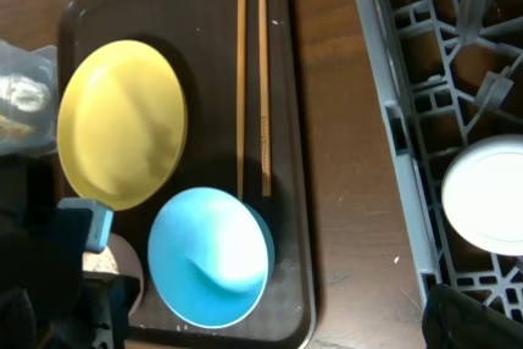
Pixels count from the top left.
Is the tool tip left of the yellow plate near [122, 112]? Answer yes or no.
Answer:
no
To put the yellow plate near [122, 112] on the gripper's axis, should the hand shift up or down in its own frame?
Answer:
down
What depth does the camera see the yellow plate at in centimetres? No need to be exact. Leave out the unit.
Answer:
45
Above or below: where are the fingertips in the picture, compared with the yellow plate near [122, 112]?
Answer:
below
